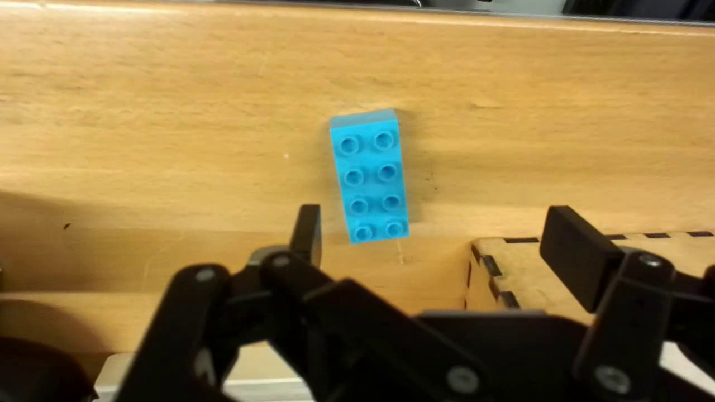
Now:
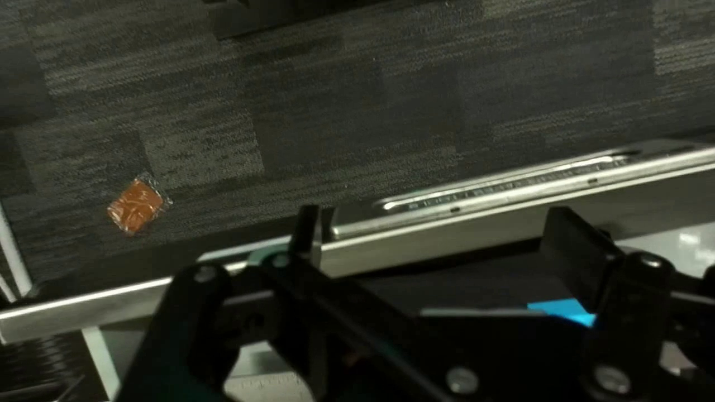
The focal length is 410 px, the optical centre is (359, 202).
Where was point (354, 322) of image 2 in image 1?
on the gripper
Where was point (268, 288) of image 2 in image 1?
on the gripper
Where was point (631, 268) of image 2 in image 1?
on the gripper
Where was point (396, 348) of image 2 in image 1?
on the gripper
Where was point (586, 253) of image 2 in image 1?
on the gripper
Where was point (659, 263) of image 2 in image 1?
on the gripper
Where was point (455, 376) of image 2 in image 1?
on the gripper
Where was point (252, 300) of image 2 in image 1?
on the gripper
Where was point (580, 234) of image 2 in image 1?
on the gripper
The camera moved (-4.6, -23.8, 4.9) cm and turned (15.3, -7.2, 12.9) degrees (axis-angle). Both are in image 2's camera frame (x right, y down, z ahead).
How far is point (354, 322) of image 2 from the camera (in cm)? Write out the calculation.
Same point in image 1: it moves with the camera, so can't triangulate
Estimated depth ≈ 8.3 cm
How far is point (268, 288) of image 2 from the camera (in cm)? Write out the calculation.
Same point in image 1: it moves with the camera, so can't triangulate
Estimated depth ≈ 10.8 cm
